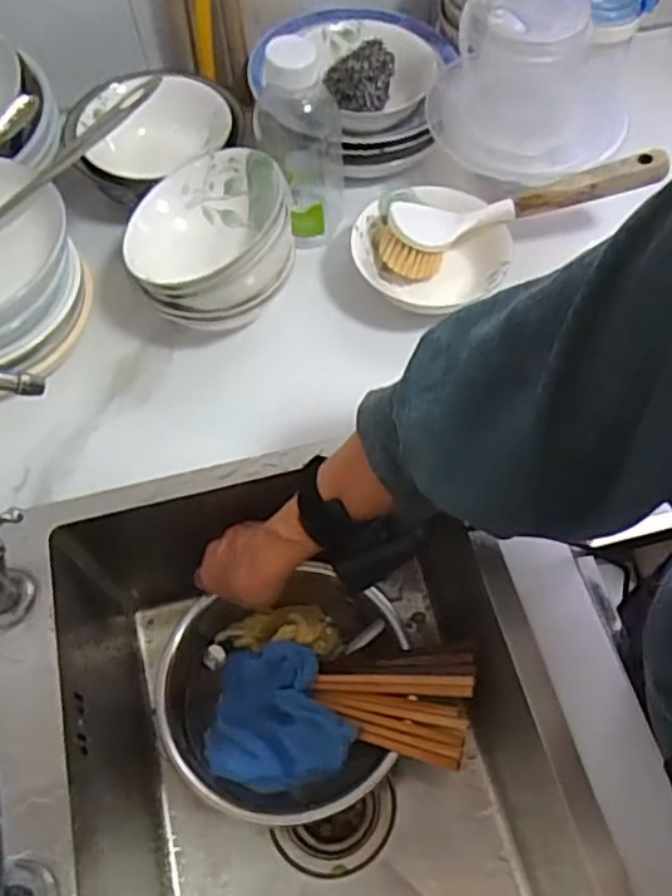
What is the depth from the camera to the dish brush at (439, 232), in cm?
64.4
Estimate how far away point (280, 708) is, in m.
0.60
